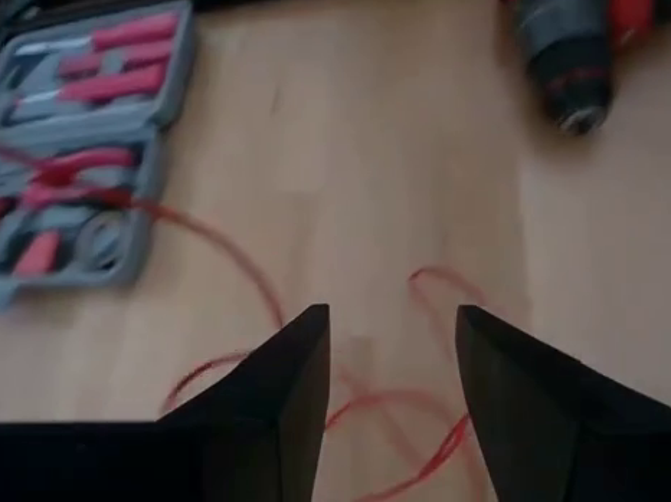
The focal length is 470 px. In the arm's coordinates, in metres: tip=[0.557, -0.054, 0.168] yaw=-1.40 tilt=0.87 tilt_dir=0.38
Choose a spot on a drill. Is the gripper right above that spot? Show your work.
Drill: pixel (581, 42)
Where the gripper would land: (444, 421)
Gap right in the picture ≈ 0.097 m
Gap up in the picture ≈ 0.185 m
Picture right, in the arm's axes = (cos(yaw), sin(yaw)) = (cos(-1.40), sin(-1.40)) = (0.170, -0.985)
Picture up, in the arm's axes = (-sin(yaw), cos(yaw)) = (0.985, 0.170)
Move = gap right × picture right + gap up × picture up = 0.097 × (0.170, -0.985) + 0.185 × (0.985, 0.170) = (0.199, -0.064) m
Goal = tip + move = (0.557, -0.054) + (0.199, -0.064) = (0.756, -0.118) m
Length of the move = √(0.199² + (-0.064)²) = 0.209 m
Lined up (within 0.02 m)? 0.209 ≥ 0.02, so no
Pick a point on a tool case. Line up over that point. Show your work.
Tool case: pixel (41, 156)
Where the gripper would land: (444, 421)
Gap right in the picture ≈ -0.300 m
Gap up in the picture ≈ 0.206 m
Picture right, in the arm's axes = (cos(yaw), sin(yaw)) = (cos(-1.40), sin(-1.40)) = (0.170, -0.985)
Picture up, in the arm's axes = (-sin(yaw), cos(yaw)) = (0.985, 0.170)
Move = gap right × picture right + gap up × picture up = -0.300 × (0.170, -0.985) + 0.206 × (0.985, 0.170) = (0.152, 0.331) m
Goal = tip + move = (0.557, -0.054) + (0.152, 0.331) = (0.709, 0.277) m
Length of the move = √(0.152² + 0.331²) = 0.364 m
Lined up to begin with (within 0.02 m)? 0.364 ≥ 0.02, so no
